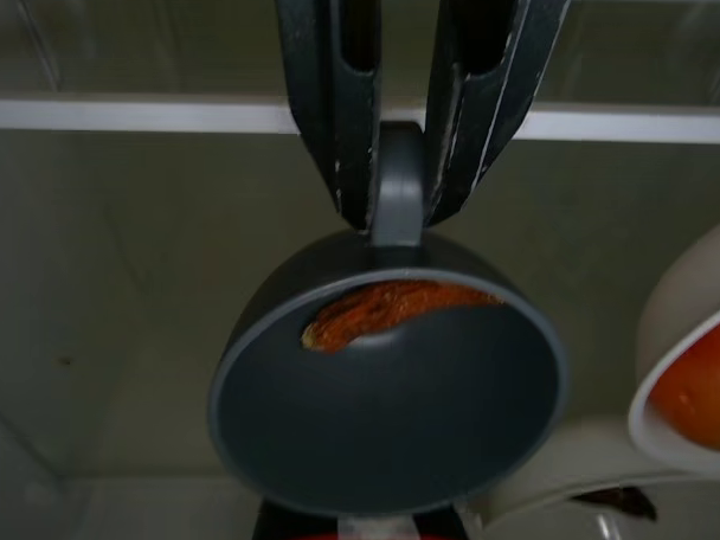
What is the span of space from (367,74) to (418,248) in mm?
44

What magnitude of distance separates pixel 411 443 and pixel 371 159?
0.510 ft

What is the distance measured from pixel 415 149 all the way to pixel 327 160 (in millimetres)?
21

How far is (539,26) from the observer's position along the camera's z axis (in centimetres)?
6.4

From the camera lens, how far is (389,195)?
0.093 metres

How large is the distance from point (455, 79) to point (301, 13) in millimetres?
24

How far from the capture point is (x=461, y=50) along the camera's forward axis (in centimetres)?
7.1

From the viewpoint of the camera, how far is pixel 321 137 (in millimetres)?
78

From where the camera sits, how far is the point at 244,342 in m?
0.114

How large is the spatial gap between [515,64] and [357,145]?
0.087 feet

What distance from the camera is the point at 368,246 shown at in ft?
0.344

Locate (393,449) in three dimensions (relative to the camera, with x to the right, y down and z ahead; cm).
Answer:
(1.5, 7.8, 20.2)

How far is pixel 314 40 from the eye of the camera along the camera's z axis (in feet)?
0.216

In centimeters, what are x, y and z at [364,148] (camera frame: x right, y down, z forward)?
(0.1, -2.0, 7.8)

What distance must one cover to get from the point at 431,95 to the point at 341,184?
0.89 inches

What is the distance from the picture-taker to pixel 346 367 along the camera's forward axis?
0.687 feet

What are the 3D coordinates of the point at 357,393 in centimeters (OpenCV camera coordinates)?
(-0.1, 5.6, 21.0)

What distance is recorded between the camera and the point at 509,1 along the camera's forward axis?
0.212 feet
